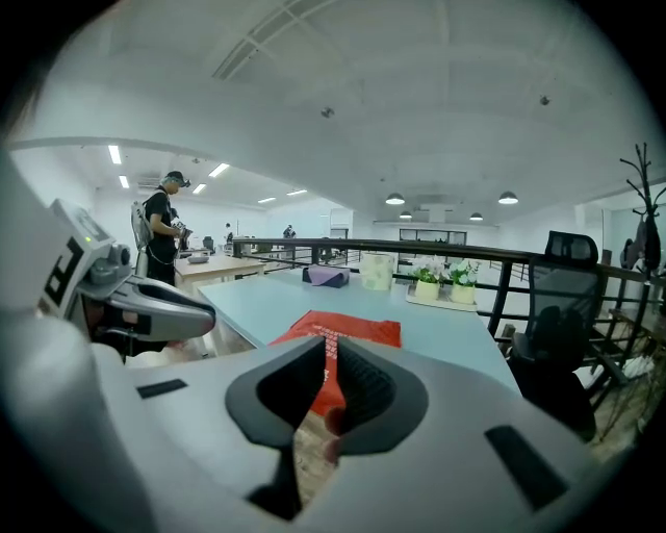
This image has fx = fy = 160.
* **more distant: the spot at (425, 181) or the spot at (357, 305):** the spot at (425, 181)
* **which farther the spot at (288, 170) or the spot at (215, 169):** the spot at (215, 169)
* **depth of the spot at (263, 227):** 20 ft
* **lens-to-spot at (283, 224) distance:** 20 ft
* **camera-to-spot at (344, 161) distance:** 12 ft
